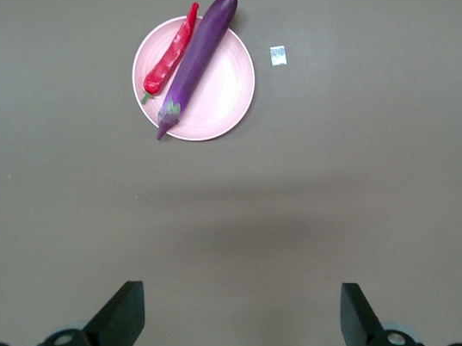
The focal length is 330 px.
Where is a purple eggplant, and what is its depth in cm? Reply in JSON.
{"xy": [212, 29], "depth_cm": 50.3}
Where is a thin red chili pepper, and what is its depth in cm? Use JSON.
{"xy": [162, 72], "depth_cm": 53.7}
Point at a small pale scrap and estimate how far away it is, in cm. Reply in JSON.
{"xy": [278, 58], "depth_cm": 56.4}
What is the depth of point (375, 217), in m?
0.608
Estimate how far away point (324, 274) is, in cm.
62.4
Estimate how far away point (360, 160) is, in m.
0.592
